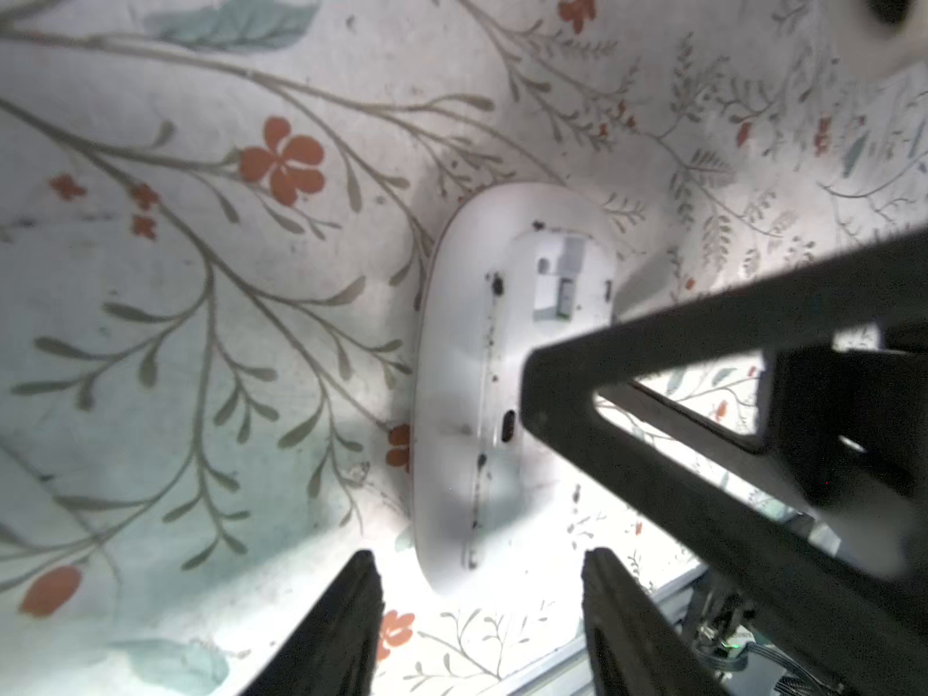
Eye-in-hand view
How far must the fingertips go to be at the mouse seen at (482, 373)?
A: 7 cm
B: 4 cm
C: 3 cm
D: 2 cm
B
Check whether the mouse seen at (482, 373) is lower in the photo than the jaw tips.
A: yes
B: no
B
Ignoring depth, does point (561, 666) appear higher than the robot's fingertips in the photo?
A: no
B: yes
A
